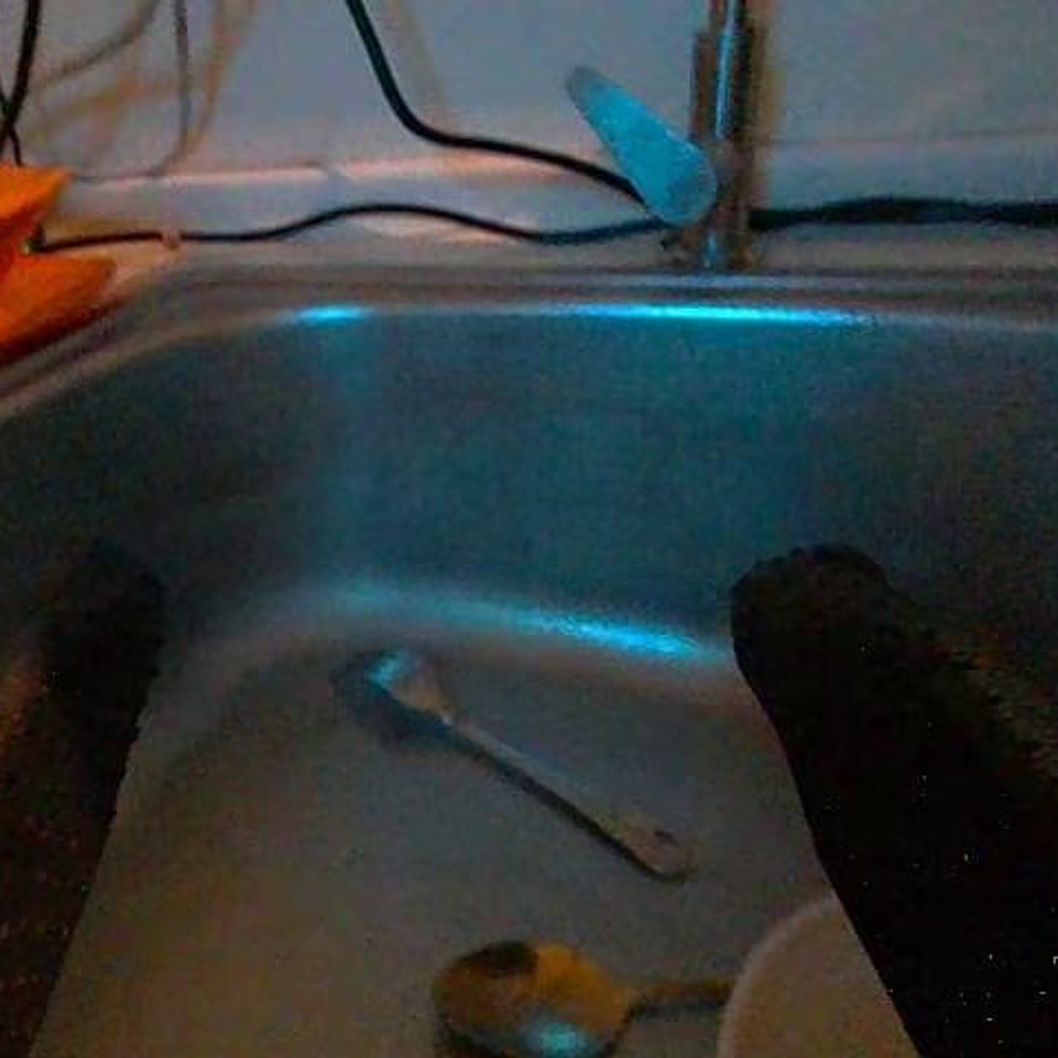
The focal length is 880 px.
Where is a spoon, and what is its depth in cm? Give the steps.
Location: (391, 693)
Endpoints: (346, 666), (673, 835)
Size in the image = √((673 - 346)² + (835 - 666)²) = 368 px
True size ≈ 17.1 cm
Depth = focal length × true size / size in the image = 880 × 17.1 / 368 = 40.9 cm
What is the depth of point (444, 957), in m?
0.322
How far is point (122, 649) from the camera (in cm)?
8.6
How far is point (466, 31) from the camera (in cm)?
41.4
